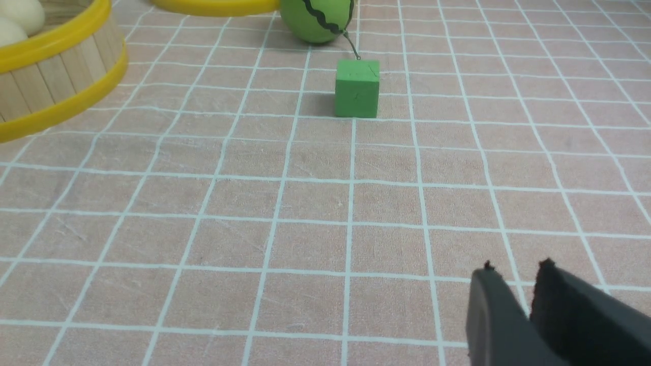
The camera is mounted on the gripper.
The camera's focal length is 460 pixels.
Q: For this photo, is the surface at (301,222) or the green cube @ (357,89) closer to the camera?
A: the surface at (301,222)
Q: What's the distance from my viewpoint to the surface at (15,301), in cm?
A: Estimated at 25.5 cm.
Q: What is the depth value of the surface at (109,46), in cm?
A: That's 40.7 cm.
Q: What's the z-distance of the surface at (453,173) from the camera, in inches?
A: It's 13.2 in away.
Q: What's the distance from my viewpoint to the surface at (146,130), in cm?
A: About 37.1 cm from the camera.
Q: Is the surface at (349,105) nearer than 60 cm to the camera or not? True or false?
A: true
